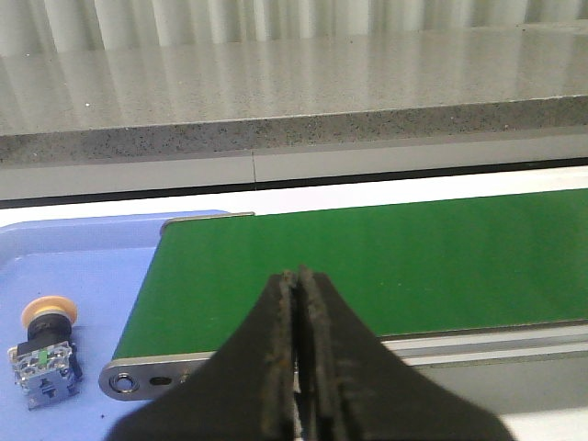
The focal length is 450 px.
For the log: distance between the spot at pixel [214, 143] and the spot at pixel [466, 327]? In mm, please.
377

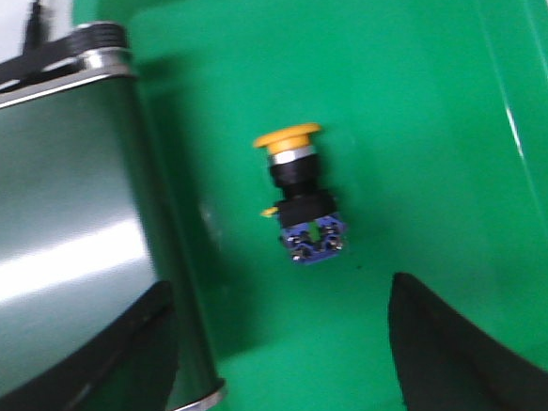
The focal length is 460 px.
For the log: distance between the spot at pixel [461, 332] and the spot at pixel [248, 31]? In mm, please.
236

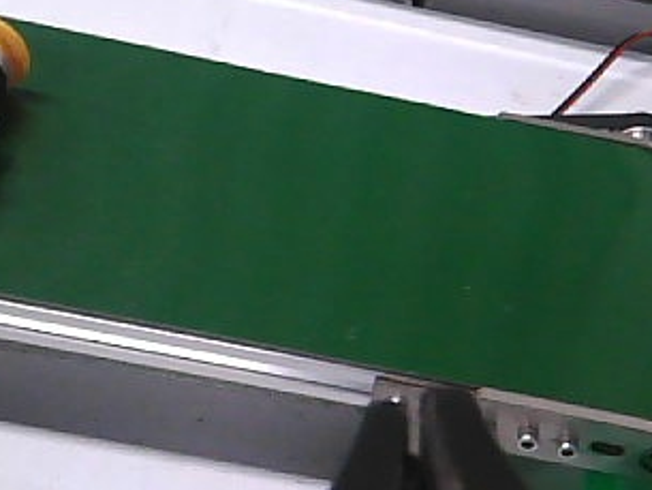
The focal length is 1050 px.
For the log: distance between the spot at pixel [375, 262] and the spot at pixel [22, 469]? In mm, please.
144

